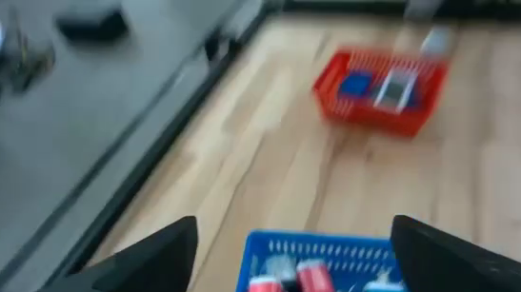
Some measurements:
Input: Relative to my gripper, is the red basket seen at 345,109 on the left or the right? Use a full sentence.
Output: Measured against the claw, the red basket seen at 345,109 lies right.
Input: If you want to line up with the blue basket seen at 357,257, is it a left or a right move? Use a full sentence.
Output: The blue basket seen at 357,257 lies to the gripper's right.
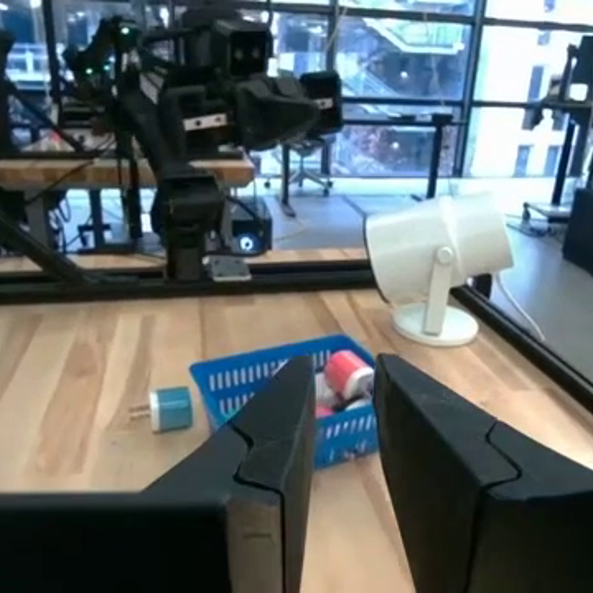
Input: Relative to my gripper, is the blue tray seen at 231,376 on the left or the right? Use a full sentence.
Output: Measured against the claw, the blue tray lies left.
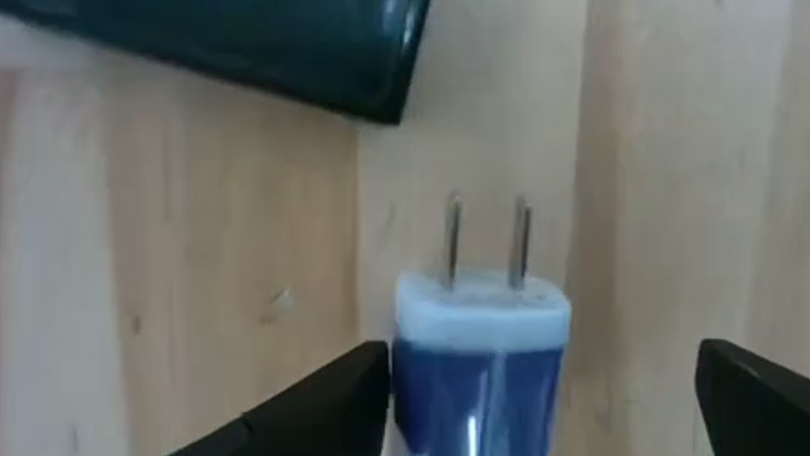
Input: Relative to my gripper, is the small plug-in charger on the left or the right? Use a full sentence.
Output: Measured against the claw, the small plug-in charger lies left.
